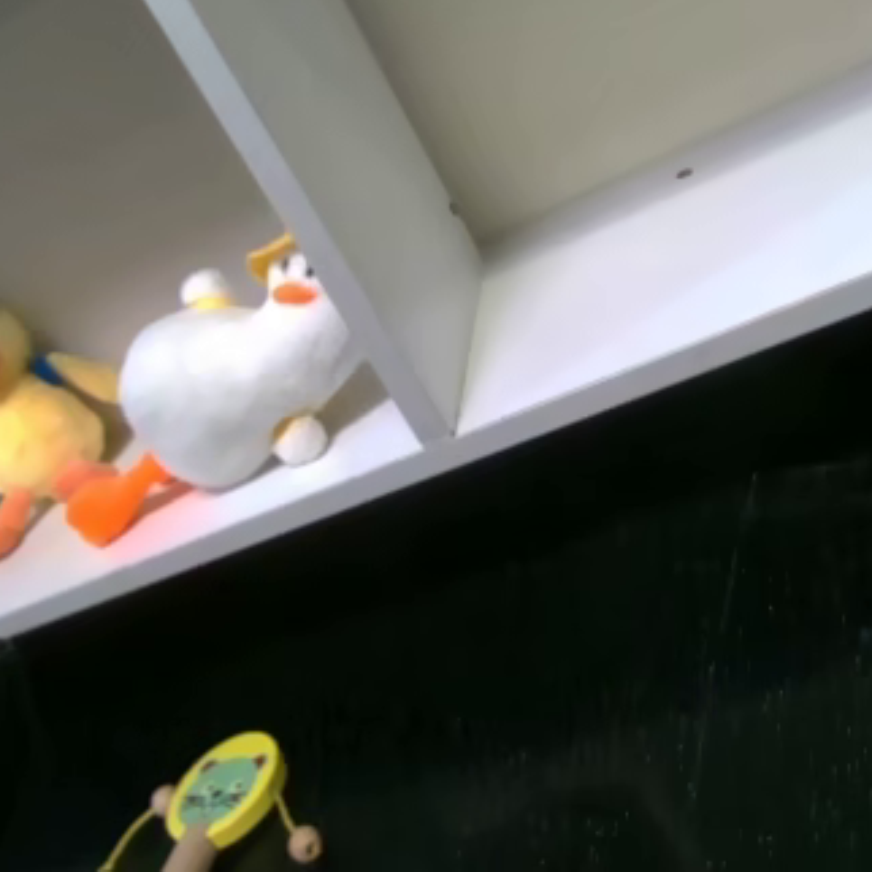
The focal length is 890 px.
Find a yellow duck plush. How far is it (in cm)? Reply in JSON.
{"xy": [28, 423], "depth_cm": 47.4}
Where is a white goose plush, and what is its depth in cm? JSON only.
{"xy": [231, 372], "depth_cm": 35.2}
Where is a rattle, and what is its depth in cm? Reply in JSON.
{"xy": [226, 794], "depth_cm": 35.1}
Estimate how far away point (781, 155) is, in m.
0.397
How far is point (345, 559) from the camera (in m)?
0.469
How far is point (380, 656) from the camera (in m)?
0.389
